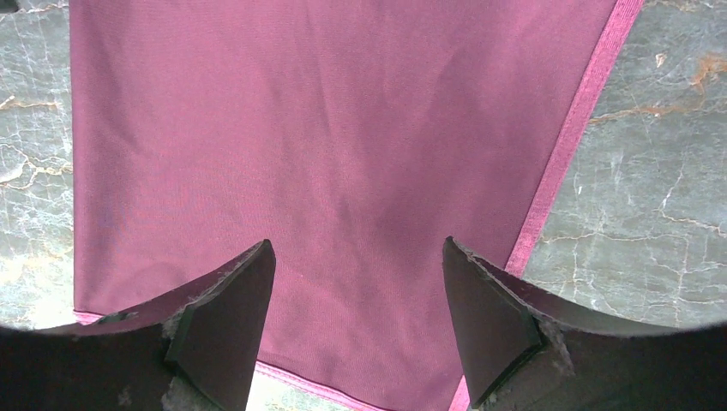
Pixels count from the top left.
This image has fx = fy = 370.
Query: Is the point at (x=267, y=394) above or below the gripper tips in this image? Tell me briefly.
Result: In the image, the point at (x=267, y=394) is below the gripper tips.
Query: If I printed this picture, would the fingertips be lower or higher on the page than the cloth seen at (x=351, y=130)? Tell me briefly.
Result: In the picture, the fingertips appear lower than the cloth seen at (x=351, y=130).
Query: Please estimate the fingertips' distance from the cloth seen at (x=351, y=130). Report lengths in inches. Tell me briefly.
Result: 2.5 in, roughly.
